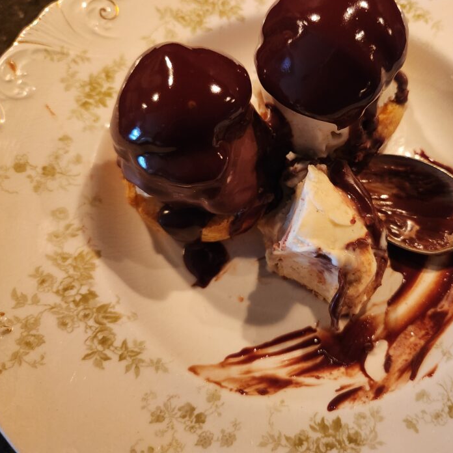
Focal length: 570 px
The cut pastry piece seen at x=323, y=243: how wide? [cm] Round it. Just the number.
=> 3
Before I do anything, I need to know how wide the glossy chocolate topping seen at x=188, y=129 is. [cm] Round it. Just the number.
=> 5
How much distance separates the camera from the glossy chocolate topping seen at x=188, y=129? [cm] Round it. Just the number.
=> 16
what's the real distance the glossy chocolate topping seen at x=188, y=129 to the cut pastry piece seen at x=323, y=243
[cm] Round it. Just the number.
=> 6
